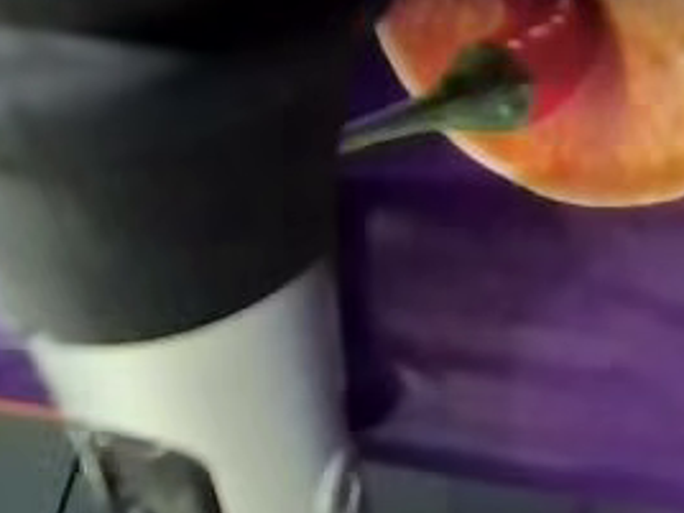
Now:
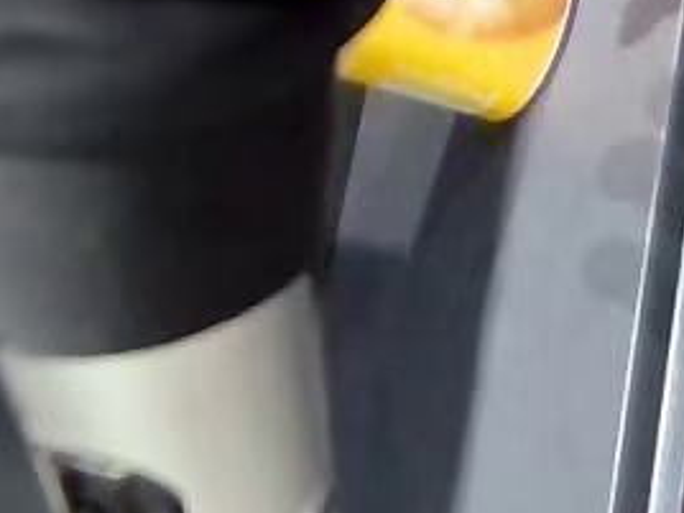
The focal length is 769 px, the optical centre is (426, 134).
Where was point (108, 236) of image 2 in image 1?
on the gripper
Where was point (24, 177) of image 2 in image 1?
on the gripper
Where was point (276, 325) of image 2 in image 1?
on the gripper
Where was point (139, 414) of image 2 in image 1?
on the gripper
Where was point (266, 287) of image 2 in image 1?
on the gripper
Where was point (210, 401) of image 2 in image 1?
on the gripper
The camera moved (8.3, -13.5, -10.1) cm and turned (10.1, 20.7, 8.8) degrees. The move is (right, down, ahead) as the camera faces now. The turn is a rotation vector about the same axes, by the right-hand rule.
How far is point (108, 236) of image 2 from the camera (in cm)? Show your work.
Same point in image 1: it moves with the camera, so can't triangulate
Depth ≈ 5.7 cm
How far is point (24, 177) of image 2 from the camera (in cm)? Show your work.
Same point in image 1: it moves with the camera, so can't triangulate
Depth ≈ 5.4 cm
